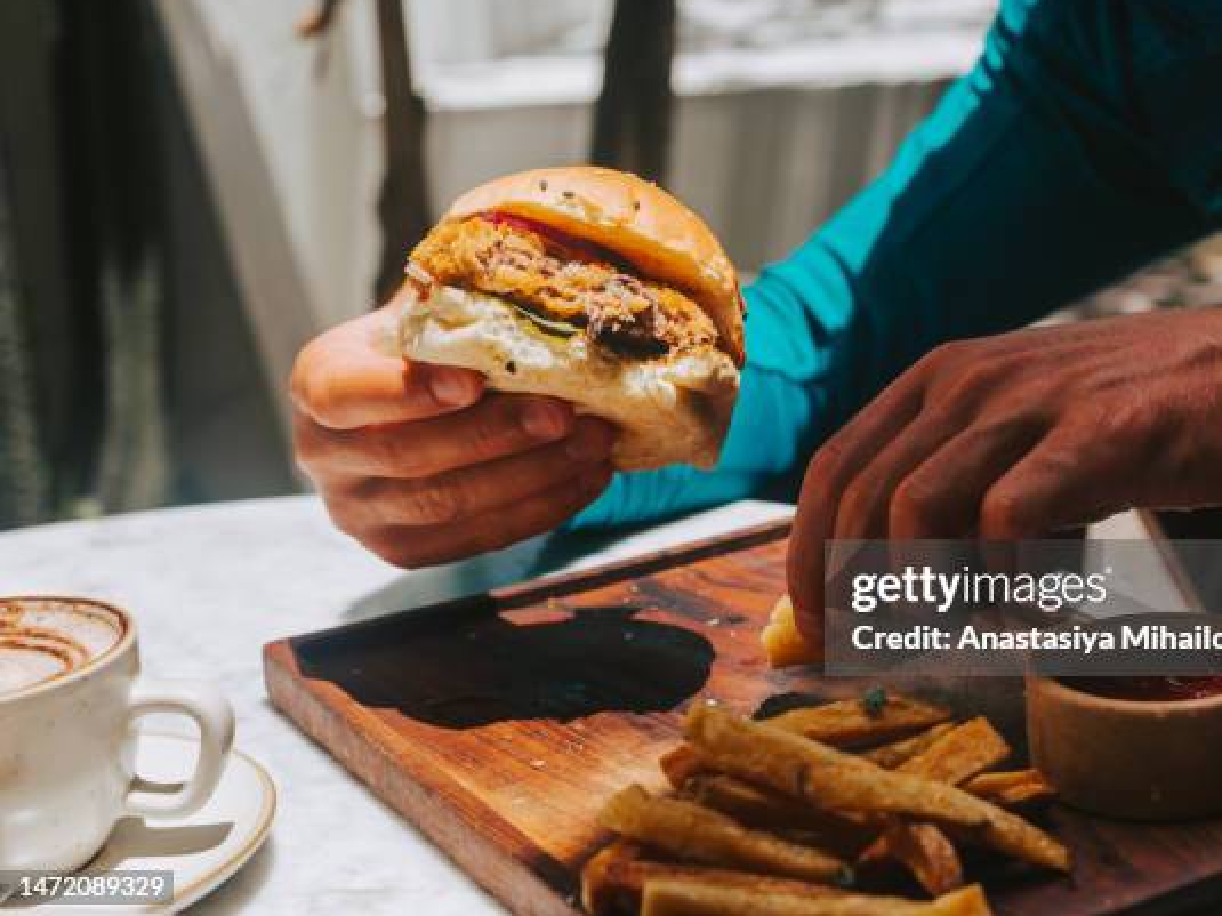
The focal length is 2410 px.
the bottom bun at (583, 375) real-world length: 0.102 m
Euclidean the fried patty at (563, 284)–the bottom bun at (583, 375): 0.030 m
the french fry at (859, 782) length: 0.098 m
